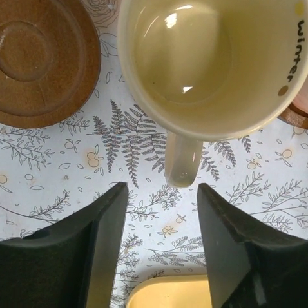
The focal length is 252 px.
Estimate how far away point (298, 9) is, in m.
0.099
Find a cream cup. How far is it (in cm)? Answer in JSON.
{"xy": [218, 63], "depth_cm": 18.8}
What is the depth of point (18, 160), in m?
0.205
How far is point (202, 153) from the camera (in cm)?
21.8
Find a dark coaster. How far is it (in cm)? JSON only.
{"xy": [24, 57], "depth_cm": 17.9}
